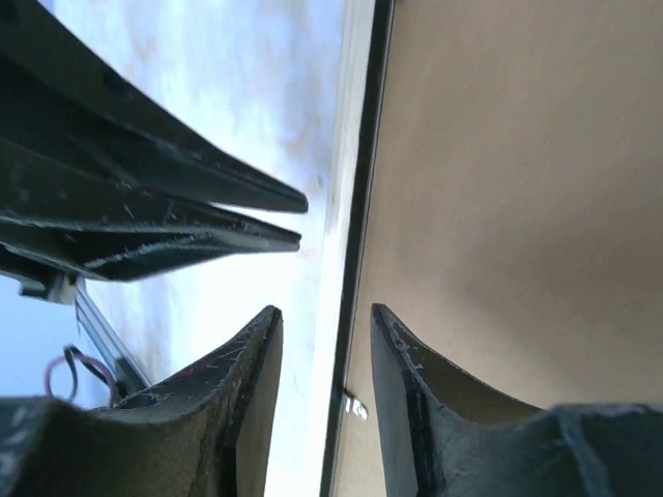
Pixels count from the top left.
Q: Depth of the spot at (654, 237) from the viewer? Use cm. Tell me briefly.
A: The distance from the camera to the spot at (654, 237) is 11.2 centimeters.
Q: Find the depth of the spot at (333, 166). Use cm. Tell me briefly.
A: The estimated depth of the spot at (333, 166) from the camera is 21.0 centimeters.
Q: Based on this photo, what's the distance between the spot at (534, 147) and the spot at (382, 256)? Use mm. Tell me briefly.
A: The distance from the spot at (534, 147) to the spot at (382, 256) is 73 millimeters.
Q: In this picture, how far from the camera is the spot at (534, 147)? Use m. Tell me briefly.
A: The z-distance from the camera to the spot at (534, 147) is 0.130 meters.
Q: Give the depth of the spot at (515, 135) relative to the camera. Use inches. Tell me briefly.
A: In this image, the depth of the spot at (515, 135) is roughly 5.2 inches.
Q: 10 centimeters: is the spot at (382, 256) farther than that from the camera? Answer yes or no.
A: Yes.
